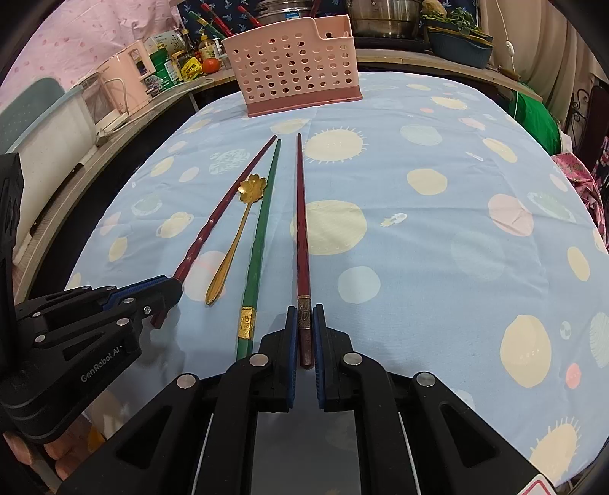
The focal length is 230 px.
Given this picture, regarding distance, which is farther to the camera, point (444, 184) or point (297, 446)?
point (444, 184)

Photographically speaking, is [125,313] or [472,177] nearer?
[125,313]

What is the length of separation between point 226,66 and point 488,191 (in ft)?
3.011

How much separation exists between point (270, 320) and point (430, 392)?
97mm

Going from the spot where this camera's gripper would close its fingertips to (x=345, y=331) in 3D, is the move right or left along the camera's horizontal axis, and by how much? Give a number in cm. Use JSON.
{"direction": "right", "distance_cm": 2.0}

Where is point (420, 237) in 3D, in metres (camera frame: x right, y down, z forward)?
(0.075, -0.012, 0.142)

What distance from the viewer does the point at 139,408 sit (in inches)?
4.20

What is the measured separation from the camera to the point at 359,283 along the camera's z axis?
0.134 m

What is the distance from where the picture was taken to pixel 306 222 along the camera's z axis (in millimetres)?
168

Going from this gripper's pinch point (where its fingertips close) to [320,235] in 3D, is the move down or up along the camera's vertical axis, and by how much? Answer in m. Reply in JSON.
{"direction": "up", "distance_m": 0.051}

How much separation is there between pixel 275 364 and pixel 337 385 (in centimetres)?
2.3

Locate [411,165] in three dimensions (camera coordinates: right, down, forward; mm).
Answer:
(93, -80, 183)

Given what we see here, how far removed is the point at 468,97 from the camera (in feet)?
0.929

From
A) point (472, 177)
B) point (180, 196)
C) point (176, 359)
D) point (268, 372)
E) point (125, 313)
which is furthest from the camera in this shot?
point (180, 196)

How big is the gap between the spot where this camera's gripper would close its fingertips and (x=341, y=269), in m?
0.037

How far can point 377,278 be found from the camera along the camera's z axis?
133 millimetres

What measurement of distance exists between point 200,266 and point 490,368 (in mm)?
201

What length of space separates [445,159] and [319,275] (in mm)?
163

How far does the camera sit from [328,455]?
8.3 cm

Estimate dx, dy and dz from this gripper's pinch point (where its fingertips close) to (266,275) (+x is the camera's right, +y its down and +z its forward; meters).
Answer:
(-0.027, -0.024, 0.020)

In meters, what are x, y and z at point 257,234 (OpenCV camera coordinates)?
(-0.035, -0.015, 0.168)

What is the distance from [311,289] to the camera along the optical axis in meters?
0.138

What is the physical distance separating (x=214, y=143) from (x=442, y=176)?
291mm

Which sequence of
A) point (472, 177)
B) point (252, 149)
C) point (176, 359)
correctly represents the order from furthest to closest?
point (252, 149), point (472, 177), point (176, 359)

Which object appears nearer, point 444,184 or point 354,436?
point 354,436

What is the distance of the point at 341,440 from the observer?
87mm

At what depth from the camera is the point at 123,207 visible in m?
0.257
